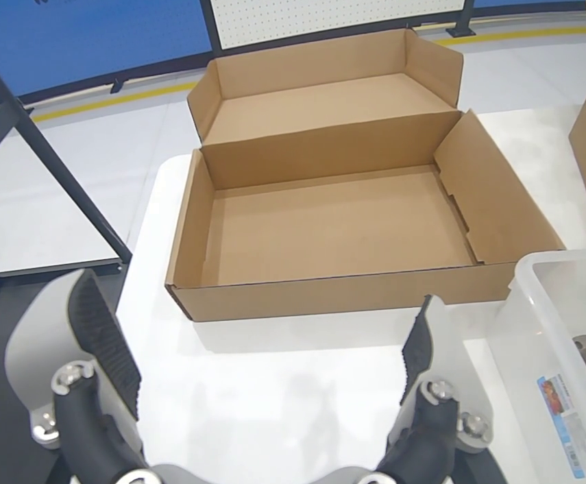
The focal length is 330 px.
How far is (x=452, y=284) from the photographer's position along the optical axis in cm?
29.2

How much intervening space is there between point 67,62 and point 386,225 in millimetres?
2196

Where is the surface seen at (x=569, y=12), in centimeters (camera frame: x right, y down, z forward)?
(166.2, -137.8, 214.3)

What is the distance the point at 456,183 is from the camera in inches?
15.96

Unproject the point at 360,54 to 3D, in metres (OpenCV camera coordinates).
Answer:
(0.104, -0.294, 0.563)

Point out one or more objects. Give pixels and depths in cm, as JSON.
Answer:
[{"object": "tray", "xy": [522, 275], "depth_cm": 23.4}]

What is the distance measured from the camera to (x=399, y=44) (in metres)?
0.562

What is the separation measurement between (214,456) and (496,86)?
2.011 m

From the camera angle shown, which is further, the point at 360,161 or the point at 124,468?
the point at 360,161

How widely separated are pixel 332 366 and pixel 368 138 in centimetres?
27.6

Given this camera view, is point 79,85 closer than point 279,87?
No

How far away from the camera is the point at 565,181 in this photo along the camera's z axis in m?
0.419

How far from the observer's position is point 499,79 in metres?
1.755

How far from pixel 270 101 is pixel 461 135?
11.03 inches

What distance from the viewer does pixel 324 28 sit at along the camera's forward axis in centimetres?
195.6

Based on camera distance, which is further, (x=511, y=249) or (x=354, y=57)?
(x=354, y=57)

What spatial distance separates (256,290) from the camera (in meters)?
0.278

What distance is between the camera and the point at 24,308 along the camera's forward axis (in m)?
0.568
